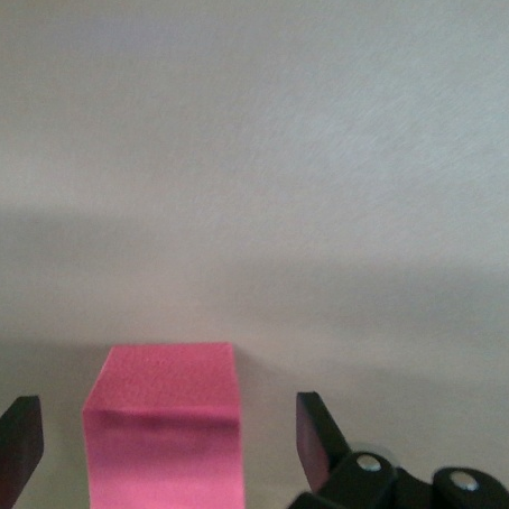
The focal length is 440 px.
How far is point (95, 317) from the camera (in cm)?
21.5
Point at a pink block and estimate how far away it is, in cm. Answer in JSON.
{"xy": [163, 408], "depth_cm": 15.6}
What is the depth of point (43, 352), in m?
0.22
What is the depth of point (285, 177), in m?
0.21
